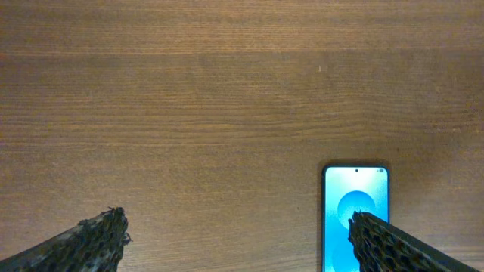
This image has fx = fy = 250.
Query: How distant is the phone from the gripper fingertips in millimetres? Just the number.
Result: 224
